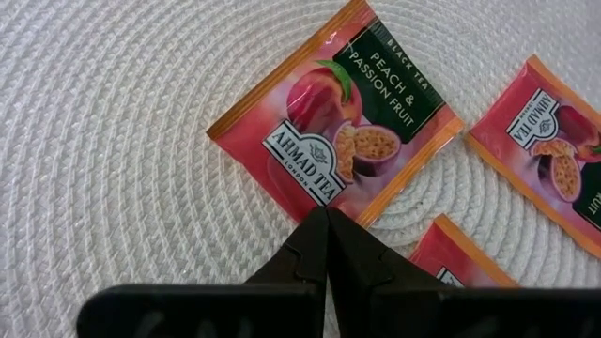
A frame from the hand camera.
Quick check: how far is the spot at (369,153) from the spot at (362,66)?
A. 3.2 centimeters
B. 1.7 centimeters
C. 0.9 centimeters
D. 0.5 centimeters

A

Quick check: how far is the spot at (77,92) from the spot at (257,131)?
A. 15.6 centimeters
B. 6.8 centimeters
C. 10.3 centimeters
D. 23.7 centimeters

B

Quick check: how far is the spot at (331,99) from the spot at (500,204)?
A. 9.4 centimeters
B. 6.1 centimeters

A

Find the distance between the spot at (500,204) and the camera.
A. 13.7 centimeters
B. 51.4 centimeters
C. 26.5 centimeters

A

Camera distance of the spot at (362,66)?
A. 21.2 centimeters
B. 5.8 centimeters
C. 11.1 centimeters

C

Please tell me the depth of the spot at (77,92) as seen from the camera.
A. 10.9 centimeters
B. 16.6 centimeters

A

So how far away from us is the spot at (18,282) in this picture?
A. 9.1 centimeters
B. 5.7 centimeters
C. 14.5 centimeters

A

